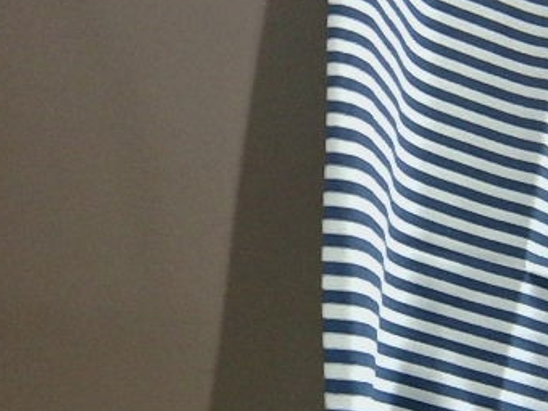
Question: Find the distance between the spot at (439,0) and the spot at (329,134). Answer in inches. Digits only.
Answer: 2.6

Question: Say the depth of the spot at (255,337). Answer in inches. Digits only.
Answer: 8.1

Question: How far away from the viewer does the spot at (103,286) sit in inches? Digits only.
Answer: 7.9

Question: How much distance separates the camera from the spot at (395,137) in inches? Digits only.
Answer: 7.8

